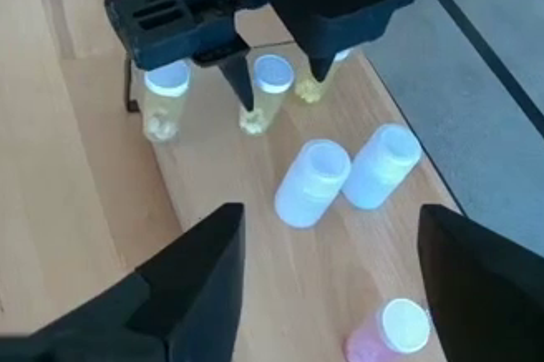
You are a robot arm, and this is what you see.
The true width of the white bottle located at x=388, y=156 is 1.3 inches.
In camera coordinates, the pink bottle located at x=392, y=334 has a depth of 10.5 inches.
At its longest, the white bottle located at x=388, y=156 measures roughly 2.5 inches.
